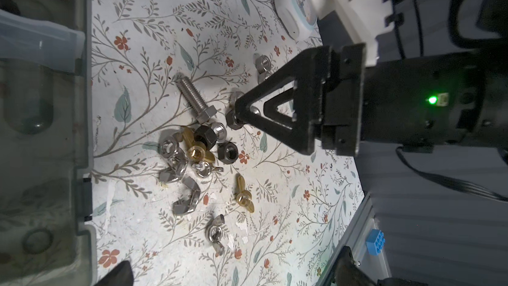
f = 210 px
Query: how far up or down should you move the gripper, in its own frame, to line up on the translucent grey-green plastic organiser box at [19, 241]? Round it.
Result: It's 1 in down in the gripper's frame.
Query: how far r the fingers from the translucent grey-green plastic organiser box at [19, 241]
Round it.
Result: 6 in.
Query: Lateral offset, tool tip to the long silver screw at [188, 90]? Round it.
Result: Probably 2 in to the left.
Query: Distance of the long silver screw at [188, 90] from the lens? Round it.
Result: Estimated at 9 in.
